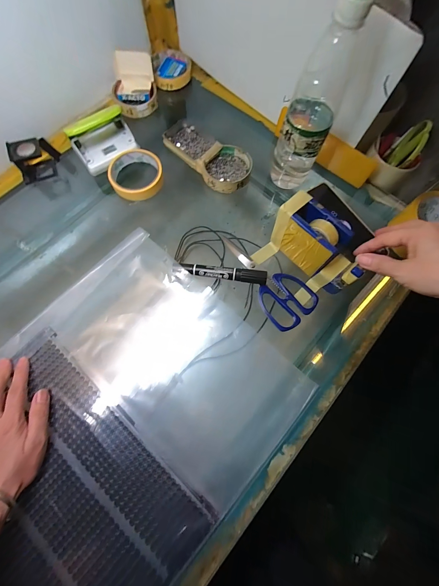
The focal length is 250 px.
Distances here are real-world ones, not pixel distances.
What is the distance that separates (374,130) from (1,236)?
73.2cm

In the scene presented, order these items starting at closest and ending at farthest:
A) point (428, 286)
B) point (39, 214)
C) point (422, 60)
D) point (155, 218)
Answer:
point (428, 286) < point (422, 60) < point (39, 214) < point (155, 218)

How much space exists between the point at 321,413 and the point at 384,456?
0.957 meters

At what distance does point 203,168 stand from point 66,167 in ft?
0.857

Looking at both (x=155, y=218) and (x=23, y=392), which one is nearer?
(x=23, y=392)

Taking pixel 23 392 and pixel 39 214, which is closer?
pixel 23 392

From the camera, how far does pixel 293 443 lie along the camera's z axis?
325mm

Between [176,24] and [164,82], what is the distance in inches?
4.16

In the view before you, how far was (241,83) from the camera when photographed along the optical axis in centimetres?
53.7

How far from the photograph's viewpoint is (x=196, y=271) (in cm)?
37.0

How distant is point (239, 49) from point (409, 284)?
0.564m

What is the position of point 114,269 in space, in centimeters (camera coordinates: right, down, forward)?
(-15.7, -3.5, 36.9)

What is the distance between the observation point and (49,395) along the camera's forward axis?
0.329 metres

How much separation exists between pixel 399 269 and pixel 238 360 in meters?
0.327

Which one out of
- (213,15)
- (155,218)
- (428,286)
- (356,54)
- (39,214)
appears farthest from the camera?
(155,218)

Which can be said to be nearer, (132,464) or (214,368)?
(132,464)

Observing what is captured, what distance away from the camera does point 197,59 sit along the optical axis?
0.519 metres

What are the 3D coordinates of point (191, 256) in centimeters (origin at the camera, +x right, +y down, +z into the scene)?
(-6.5, -8.3, 57.3)

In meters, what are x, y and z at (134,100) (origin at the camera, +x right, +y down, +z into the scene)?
(-0.159, -0.361, 0.462)

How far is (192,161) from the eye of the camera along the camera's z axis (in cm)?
43.1

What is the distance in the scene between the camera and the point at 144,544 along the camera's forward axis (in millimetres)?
287

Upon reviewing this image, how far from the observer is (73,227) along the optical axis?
605 millimetres

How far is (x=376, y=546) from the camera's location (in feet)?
2.942
